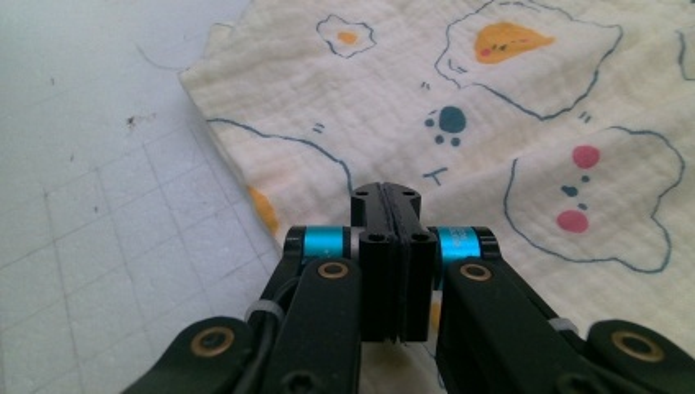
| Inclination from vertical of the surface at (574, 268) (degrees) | 90 |
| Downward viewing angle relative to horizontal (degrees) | 59 |
